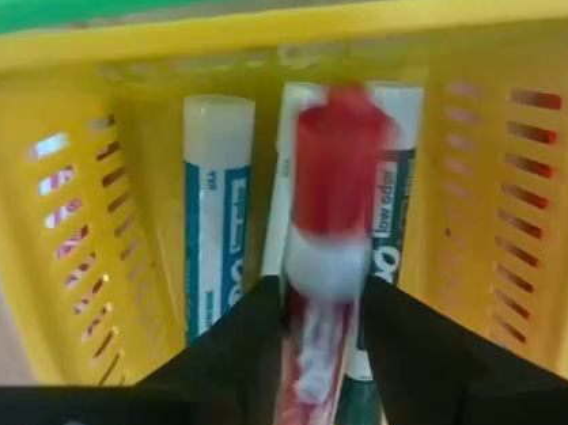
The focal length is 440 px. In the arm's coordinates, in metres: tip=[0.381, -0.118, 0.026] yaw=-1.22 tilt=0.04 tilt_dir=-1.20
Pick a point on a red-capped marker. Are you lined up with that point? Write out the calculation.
Red-capped marker: at (321, 239)
Spot straight below the gripper: (321, 289)
Error right in the image ≈ -0.003 m
Error up in the image ≈ 0.021 m
Image right, in the arm's axes = (cos(yaw), sin(yaw)) = (cos(-1.22), sin(-1.22)) = (0.344, -0.939)
Image up, in the arm's axes = (-sin(yaw), cos(yaw)) = (0.939, 0.344)
Move = error right × image right + error up × image up = -0.003 × (0.344, -0.939) + 0.021 × (0.939, 0.344) = (0.019, 0.010) m
Target = tip + move = (0.381, -0.118) + (0.019, 0.010) = (0.400, -0.108) m
Distance to move = √(0.019² + 0.010²) = 0.021 m
Lined up (within 0.02 m)? 0.021 ≥ 0.02, so no
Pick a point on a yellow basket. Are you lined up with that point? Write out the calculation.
Yellow basket: at (7, 226)
Spot straight below the gripper: (321, 289)
Error right in the image ≈ -0.060 m
Error up in the image ≈ 0.026 m
Image right, in the arm's axes = (cos(yaw), sin(yaw)) = (cos(-1.22), sin(-1.22)) = (0.344, -0.939)
Image up, in the arm's axes = (-sin(yaw), cos(yaw)) = (0.939, 0.344)
Move = error right × image right + error up × image up = -0.060 × (0.344, -0.939) + 0.026 × (0.939, 0.344) = (0.004, 0.065) m
Target = tip + move = (0.381, -0.118) + (0.004, 0.065) = (0.385, -0.053) m
Distance to move = √(0.004² + 0.065²) = 0.065 m
Lined up (within 0.02 m)? 0.065 ≥ 0.02, so no
